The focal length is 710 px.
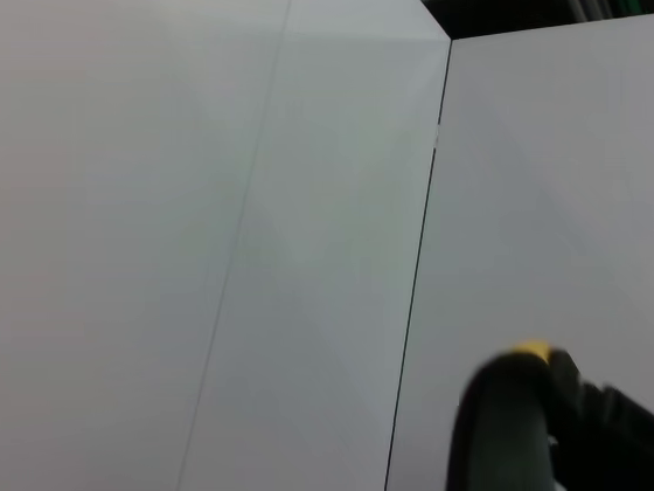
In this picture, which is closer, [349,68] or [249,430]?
[249,430]

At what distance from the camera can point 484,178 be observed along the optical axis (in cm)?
113.9

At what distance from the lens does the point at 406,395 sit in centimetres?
106.5

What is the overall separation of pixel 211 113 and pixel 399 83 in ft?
1.43

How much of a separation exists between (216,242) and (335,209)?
239 mm

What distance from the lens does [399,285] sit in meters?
1.09

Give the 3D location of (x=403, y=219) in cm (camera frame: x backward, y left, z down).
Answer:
(-110.3, -11.8, -4.1)

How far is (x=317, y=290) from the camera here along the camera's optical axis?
2.976 ft

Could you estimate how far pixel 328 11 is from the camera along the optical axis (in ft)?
3.07

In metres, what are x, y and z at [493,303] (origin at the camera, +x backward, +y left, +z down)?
(-1.063, -0.245, 0.085)

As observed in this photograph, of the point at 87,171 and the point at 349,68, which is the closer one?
the point at 87,171

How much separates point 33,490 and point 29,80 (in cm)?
32.8

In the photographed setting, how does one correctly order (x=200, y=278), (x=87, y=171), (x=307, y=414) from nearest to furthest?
(x=87, y=171) → (x=200, y=278) → (x=307, y=414)

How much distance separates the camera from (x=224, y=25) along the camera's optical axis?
768 millimetres

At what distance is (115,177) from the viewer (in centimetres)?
63.9

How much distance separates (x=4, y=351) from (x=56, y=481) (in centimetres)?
11.9

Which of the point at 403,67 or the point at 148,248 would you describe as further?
the point at 403,67

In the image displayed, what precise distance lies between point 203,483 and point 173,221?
269mm

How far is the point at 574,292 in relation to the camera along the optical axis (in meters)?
1.02

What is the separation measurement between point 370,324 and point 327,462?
0.20 m

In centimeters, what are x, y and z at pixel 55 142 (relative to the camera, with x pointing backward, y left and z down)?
(-58.9, 22.6, -8.6)

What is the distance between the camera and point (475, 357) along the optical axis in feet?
3.43

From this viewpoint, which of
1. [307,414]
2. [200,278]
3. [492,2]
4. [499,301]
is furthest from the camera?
[492,2]
